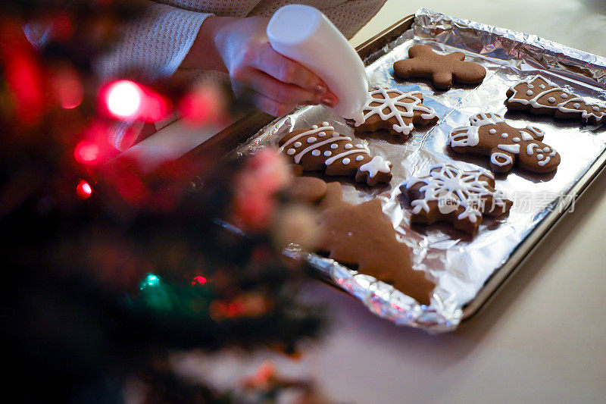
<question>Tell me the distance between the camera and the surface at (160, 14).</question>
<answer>~26.1 inches</answer>
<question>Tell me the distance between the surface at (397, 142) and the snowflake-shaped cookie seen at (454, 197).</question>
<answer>~4.7 inches</answer>
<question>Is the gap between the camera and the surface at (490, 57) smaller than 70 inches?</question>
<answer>yes</answer>
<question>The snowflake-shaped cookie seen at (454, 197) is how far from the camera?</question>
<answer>~24.9 inches</answer>
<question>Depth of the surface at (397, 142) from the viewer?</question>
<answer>~28.8 inches</answer>
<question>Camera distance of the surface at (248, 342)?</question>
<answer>~16.1 inches</answer>
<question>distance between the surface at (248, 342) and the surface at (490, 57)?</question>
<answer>~22.7 inches</answer>
